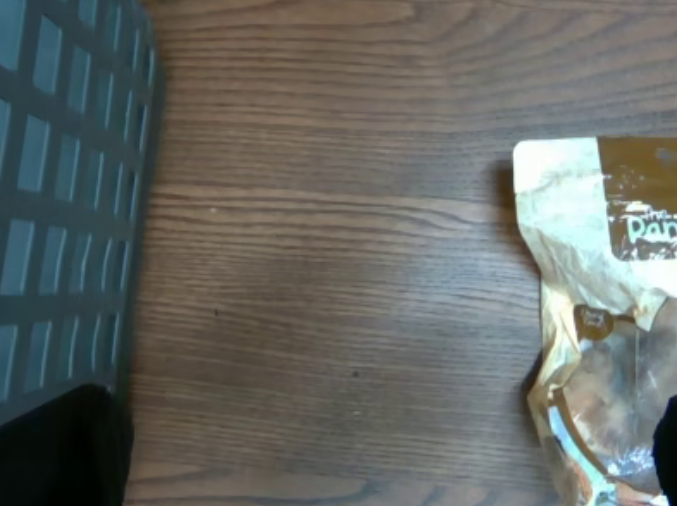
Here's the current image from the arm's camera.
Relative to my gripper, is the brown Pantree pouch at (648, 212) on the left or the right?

It's right for the brown Pantree pouch at (648, 212).

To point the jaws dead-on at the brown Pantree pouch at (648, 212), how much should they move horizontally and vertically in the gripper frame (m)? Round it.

Move the gripper 0.13 m right and 0.04 m down.

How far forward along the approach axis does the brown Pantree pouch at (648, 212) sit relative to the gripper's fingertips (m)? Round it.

0.18 m.

